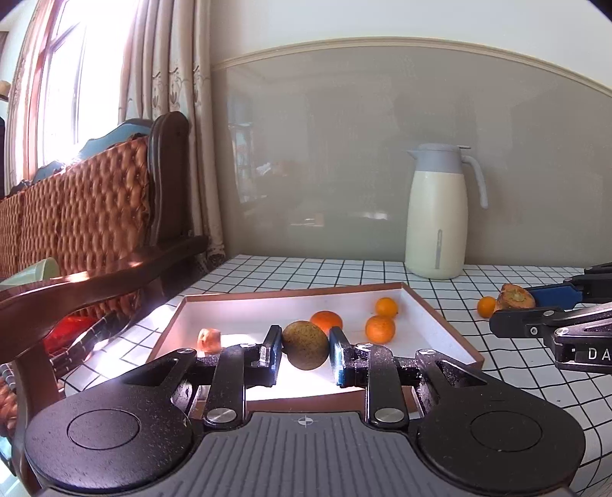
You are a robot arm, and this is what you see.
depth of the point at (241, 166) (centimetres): 72.8
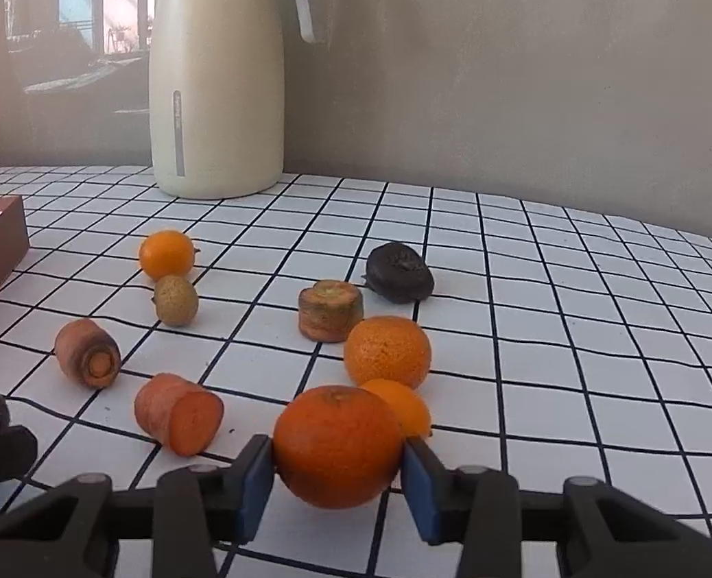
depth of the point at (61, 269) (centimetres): 33.5
